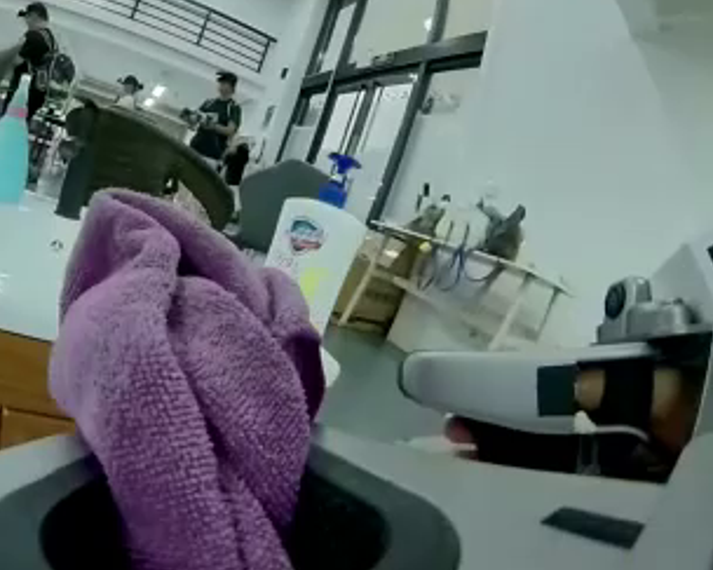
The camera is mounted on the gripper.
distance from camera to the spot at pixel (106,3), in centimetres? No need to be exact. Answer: 337 cm.
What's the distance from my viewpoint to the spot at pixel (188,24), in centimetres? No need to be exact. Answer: 425 cm.
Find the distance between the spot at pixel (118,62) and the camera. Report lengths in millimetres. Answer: 3831 mm.
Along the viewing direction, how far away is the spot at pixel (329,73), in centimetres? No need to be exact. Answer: 461 cm.
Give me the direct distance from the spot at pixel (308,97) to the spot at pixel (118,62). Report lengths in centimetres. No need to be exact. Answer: 304 cm.
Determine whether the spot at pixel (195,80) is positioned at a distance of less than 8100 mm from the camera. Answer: Yep.
